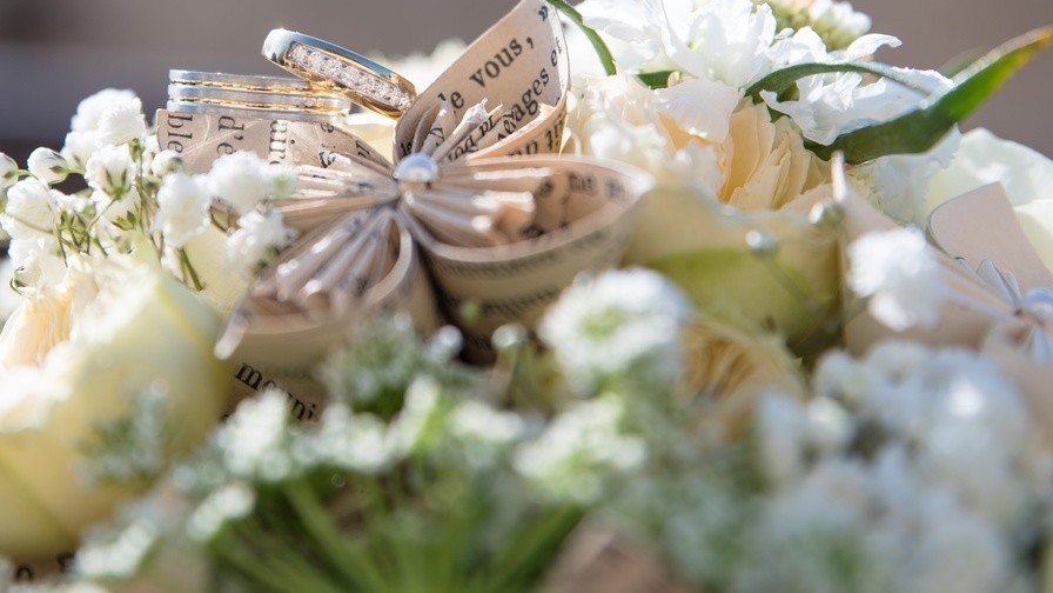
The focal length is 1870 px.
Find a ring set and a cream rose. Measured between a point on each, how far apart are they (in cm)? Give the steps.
Ring set: pixel (302, 92), depth ~ 21.9 cm
Cream rose: pixel (697, 139), depth ~ 21.5 cm
Difference in the image plane ~ 4.6 cm
Depth difference = 21.9 - 21.5 = 0.4 cm
Straight-line distance = sqrt(difference in the image plane**2 + depth difference**2) = sqrt(4.6**2 + 0.4**2) = 4.6 cm
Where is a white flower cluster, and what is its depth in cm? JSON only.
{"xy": [722, 73], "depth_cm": 21.6}
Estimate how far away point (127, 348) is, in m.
0.18
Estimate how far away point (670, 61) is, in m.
0.22
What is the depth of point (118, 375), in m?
0.18
